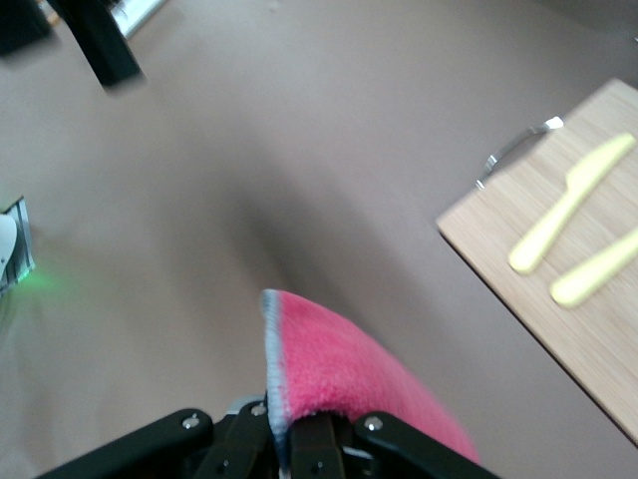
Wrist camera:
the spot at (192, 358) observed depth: 0.51 metres
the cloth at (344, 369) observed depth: 0.12 metres
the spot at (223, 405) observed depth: 0.47 metres
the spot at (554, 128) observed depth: 0.42 metres
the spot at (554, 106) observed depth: 0.43 metres
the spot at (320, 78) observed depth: 0.58 metres
